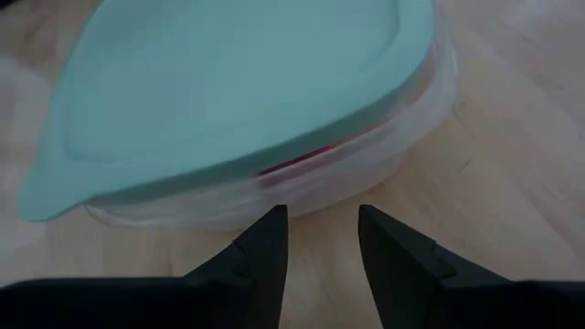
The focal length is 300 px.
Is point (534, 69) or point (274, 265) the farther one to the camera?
point (534, 69)

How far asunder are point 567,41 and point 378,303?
0.183 meters

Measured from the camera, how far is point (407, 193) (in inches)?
5.91

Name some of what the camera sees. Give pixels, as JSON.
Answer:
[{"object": "red bandage", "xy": [317, 152]}]

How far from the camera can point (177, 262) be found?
16.7 cm

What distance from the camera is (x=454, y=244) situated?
134 mm

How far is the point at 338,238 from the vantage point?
14.9 centimetres

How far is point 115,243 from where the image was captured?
18.5cm

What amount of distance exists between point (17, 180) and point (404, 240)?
11.90 inches

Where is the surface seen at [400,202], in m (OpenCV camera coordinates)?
(0.053, 0.018, 0.149)

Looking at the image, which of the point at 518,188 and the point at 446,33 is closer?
the point at 518,188

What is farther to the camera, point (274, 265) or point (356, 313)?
point (356, 313)

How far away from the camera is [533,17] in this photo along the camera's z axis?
0.573 ft

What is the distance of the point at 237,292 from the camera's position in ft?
0.148

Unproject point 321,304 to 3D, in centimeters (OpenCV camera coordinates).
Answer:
(1.2, 6.5, 13.8)

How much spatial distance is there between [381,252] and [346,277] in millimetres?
65

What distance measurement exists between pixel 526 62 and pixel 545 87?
1.9 centimetres

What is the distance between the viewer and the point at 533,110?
15.1 cm
